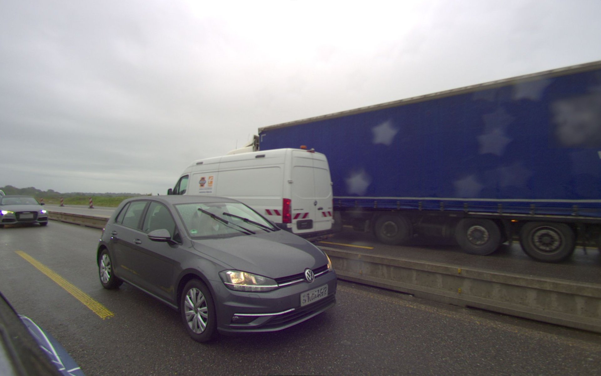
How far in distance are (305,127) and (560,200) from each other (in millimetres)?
7199

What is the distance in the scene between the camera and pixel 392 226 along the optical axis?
7450 millimetres

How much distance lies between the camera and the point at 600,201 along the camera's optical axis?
19.8ft

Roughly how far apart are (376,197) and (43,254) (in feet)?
26.6

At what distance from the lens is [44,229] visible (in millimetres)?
13778

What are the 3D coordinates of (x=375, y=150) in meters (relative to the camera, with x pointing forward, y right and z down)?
(6.91, 1.76, -0.78)

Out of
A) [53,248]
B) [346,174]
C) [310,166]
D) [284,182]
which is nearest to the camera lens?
[346,174]

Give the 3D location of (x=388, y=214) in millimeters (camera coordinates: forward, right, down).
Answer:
(7203, 2132, 620)

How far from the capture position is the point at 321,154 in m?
6.84

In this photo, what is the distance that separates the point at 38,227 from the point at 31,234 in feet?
9.99

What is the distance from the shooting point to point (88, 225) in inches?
563

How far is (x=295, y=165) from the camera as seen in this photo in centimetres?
723

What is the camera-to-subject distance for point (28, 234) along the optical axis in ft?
38.7

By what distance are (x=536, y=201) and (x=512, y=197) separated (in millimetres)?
422

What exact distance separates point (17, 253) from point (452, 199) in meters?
11.0

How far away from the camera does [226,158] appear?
9086 mm

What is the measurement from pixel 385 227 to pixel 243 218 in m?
3.46

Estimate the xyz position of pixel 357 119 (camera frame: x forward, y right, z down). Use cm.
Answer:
(953, 189, -199)

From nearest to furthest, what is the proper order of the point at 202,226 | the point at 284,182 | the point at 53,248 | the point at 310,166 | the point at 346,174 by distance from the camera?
the point at 202,226
the point at 346,174
the point at 310,166
the point at 284,182
the point at 53,248

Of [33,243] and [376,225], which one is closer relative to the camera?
[376,225]

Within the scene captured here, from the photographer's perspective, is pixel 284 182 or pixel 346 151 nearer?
pixel 346 151

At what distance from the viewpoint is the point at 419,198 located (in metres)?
8.33
